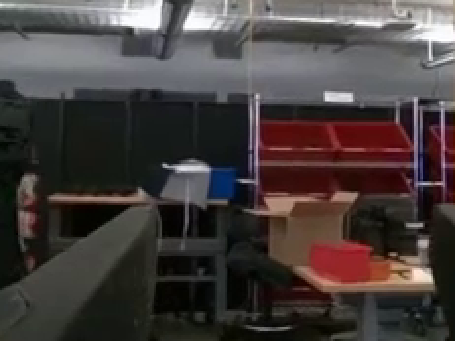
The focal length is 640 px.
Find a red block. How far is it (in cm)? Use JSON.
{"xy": [339, 259], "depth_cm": 241.4}
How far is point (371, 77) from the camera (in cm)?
527.7
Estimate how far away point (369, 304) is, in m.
2.547
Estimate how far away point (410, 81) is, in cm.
527.6
